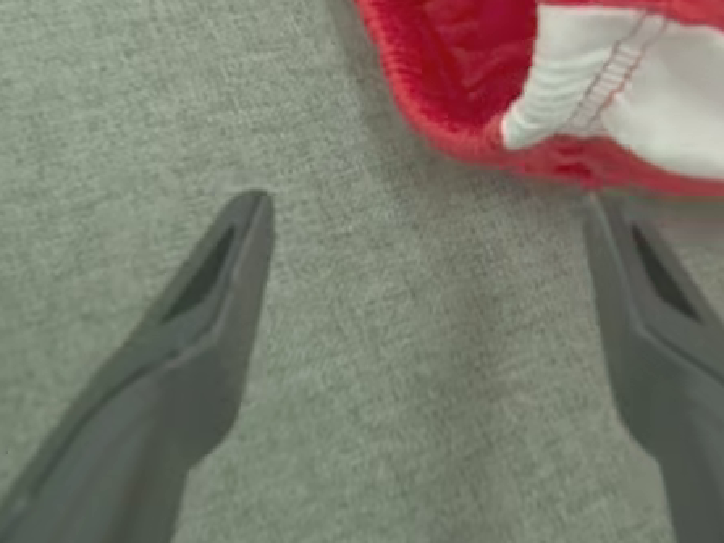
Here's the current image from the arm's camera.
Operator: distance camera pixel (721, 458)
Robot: 7.0 cm
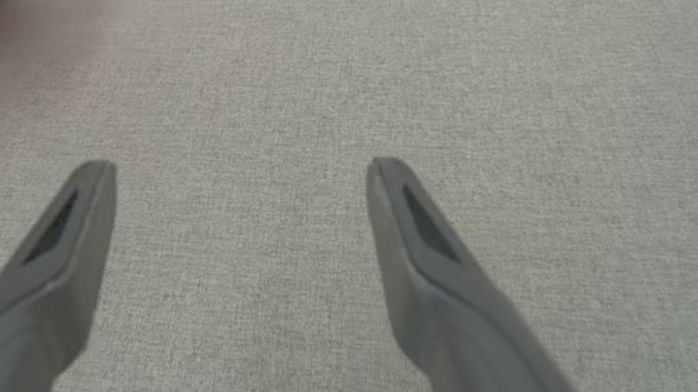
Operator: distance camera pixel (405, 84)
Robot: 30.0 cm
